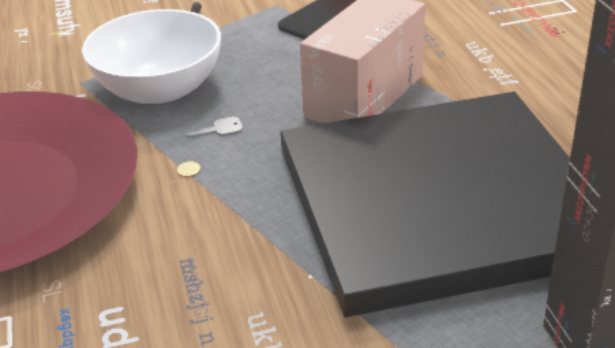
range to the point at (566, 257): 58.3 centimetres
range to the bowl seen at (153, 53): 94.4 centimetres
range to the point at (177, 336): 64.5 centimetres
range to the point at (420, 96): 88.5 centimetres
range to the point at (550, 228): 68.6 centimetres
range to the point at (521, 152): 76.4 centimetres
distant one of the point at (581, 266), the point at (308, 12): The point at (308, 12)
